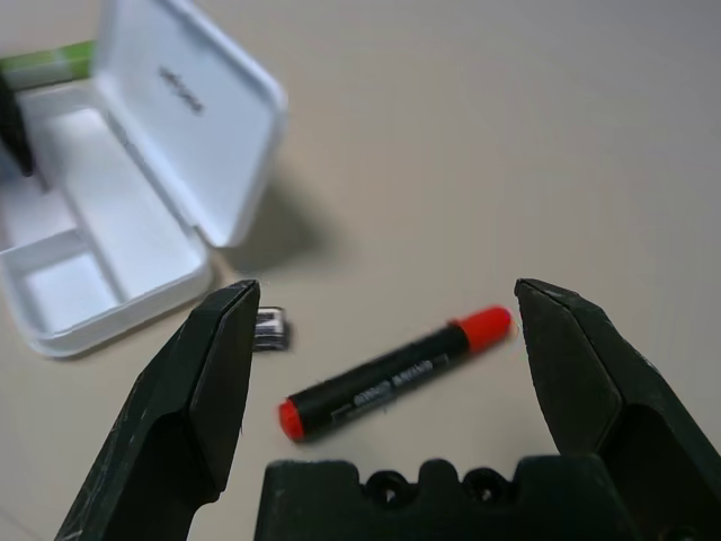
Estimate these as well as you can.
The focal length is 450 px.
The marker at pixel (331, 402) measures 0.6 inches across.
